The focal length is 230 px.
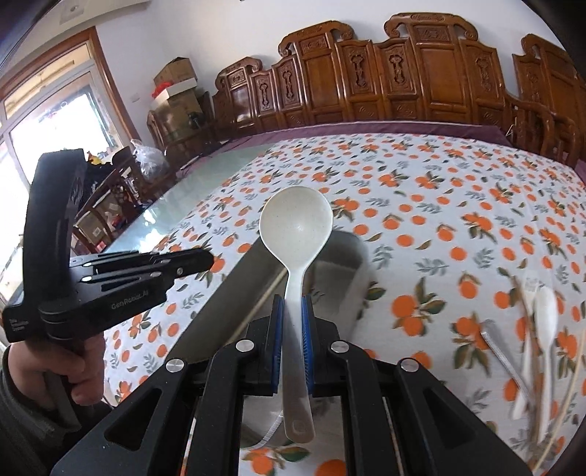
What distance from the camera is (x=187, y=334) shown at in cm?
18.4

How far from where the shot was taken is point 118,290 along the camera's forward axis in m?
0.092

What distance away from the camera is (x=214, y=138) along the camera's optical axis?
1.752 metres

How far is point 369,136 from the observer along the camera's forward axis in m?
0.550

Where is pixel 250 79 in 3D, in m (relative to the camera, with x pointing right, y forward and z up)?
(-0.305, 1.318, 1.248)

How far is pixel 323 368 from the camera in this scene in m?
0.071

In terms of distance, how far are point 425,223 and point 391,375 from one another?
25.3 cm

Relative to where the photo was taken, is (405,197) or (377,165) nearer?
(405,197)

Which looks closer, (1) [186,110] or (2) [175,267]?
(2) [175,267]

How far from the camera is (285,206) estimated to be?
171 mm

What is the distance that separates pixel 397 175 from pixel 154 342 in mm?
475

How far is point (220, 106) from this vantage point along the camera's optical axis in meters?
1.617

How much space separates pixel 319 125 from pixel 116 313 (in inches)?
53.82

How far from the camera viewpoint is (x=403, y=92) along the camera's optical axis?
0.862m

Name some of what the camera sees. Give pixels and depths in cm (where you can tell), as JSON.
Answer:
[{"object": "white ladle", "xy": [295, 227], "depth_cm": 16.6}, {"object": "small white spoon", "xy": [545, 311]}, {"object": "bench", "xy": [444, 79]}]

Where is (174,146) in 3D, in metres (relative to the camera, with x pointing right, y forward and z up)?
(-0.938, 1.503, 0.804)

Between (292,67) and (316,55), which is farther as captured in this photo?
(292,67)

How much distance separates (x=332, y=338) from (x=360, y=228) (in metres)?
0.230
